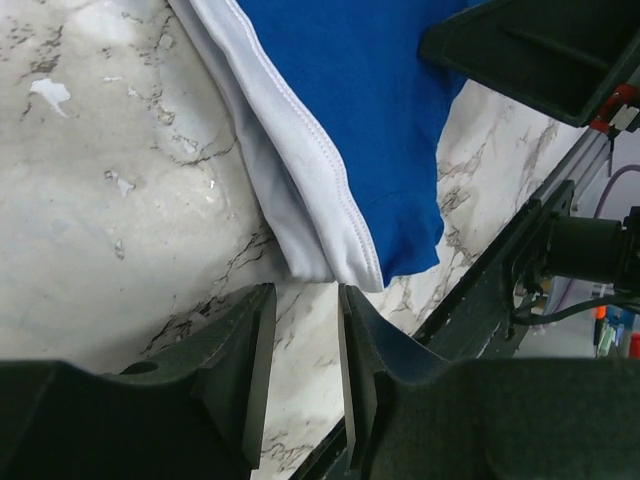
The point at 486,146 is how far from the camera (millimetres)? 285
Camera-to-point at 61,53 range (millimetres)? 96
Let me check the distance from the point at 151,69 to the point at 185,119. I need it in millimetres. 16
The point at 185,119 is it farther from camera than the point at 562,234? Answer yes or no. No
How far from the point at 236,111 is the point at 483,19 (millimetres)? 120
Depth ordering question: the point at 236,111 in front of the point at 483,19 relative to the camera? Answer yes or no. Yes
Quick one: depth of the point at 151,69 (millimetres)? 112
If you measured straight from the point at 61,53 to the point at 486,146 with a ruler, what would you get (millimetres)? 265
